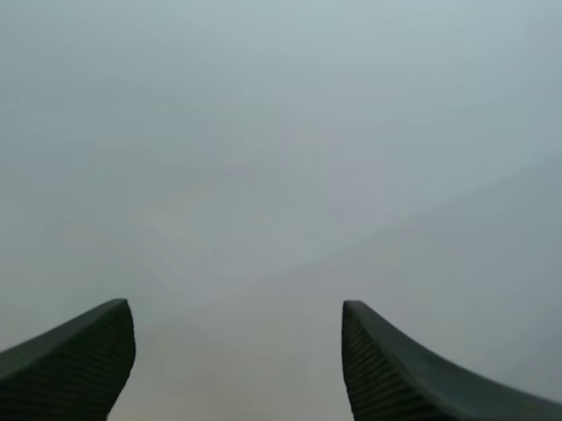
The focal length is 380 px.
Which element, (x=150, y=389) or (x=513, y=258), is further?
(x=150, y=389)

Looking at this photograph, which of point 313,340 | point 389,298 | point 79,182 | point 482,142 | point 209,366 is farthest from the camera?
point 209,366

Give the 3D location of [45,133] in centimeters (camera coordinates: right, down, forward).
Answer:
(-21.1, -6.9, 33.3)

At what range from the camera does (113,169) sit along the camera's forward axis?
0.346 meters

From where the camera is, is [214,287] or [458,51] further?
[214,287]

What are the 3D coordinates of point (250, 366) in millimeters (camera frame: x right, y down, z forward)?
(-38, 194, 465)

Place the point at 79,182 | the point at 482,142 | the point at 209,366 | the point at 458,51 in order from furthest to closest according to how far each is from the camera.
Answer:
1. the point at 209,366
2. the point at 79,182
3. the point at 482,142
4. the point at 458,51

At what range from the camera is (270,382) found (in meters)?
0.478

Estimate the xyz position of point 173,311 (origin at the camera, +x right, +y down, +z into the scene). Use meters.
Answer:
(-0.124, 0.117, 0.430)

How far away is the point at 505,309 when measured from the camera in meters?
0.394

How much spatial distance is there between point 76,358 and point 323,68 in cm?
26.3

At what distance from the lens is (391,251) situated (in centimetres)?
36.9

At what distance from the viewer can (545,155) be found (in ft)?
1.029

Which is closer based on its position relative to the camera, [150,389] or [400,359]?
[400,359]

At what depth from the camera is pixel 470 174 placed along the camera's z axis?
12.80 inches

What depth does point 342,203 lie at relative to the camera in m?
0.348

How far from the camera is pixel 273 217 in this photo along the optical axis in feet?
1.179

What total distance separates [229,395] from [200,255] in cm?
22.8

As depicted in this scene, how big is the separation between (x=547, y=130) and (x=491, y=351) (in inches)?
10.13

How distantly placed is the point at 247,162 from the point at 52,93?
173 millimetres

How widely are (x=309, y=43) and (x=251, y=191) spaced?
13.5cm

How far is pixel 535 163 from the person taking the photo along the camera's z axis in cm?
31.7

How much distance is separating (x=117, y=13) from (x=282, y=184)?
186 mm
